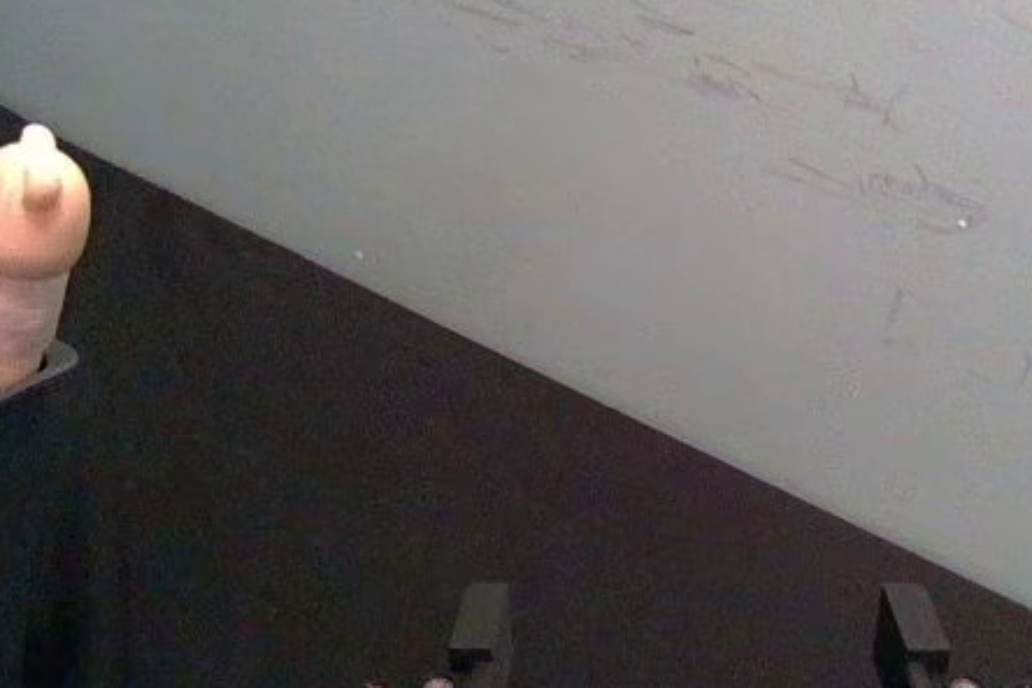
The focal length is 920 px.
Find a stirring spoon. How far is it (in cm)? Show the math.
Position in the image: (19, 266)
Edges: (7, 388), (34, 125)
Apparent size = √((34 − 7)² + (388 − 125)²) = 264 px
Actual size ≈ 4.5 cm
Depth = focal length × actual size / apparent size = 920 × 4.5 / 264 = 15.7 cm
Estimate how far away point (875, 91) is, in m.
0.378
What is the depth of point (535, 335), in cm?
46.2
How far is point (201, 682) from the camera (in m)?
0.273
